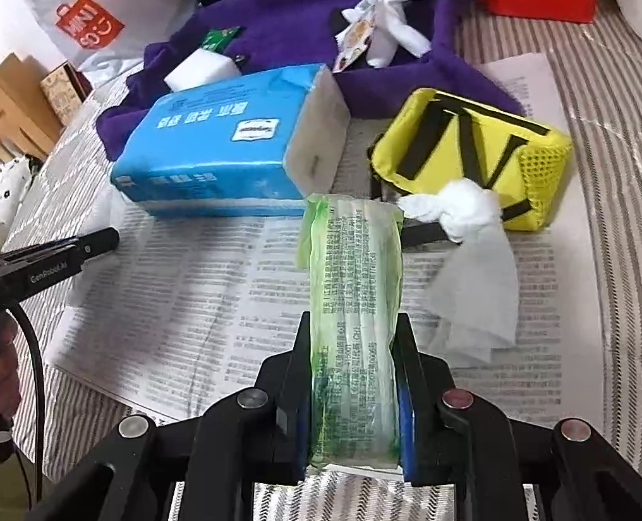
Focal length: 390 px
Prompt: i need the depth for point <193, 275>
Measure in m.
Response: Approximately 0.251 m

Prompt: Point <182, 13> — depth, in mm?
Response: Approximately 475 mm

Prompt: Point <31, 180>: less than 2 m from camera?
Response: Yes

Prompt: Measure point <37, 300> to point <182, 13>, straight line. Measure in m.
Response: Approximately 0.445 m

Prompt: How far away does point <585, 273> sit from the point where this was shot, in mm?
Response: Approximately 159 mm

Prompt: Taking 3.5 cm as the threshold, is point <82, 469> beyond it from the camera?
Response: Yes

